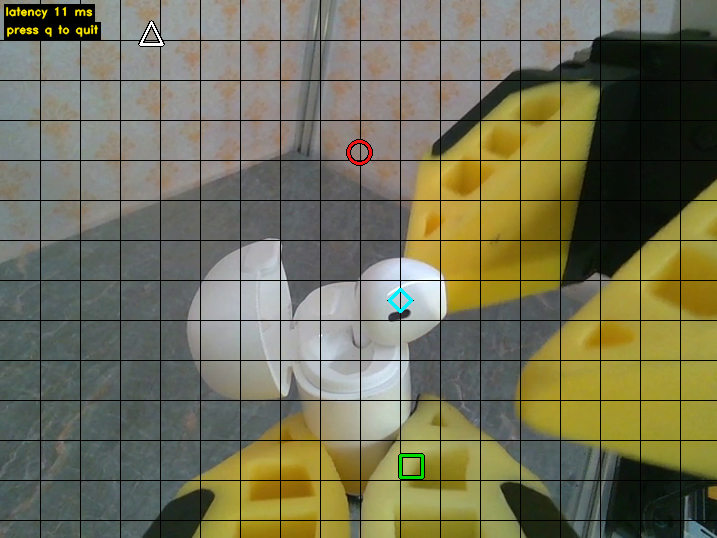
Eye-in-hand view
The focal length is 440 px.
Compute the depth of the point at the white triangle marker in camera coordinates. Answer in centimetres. 58.9
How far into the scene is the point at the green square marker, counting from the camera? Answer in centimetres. 6.7
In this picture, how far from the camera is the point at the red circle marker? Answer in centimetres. 92.9
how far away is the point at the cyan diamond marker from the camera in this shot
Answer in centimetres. 7.3
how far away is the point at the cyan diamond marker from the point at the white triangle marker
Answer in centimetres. 67.4
